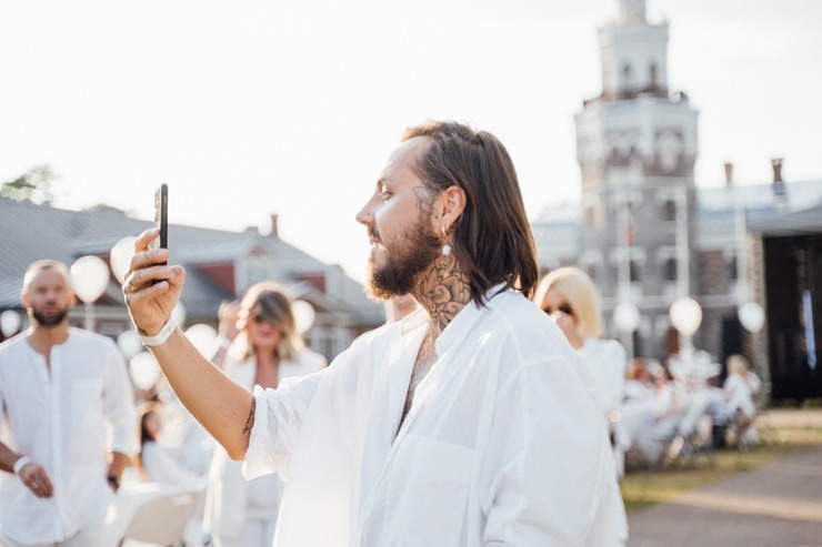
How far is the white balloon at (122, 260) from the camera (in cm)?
728.9
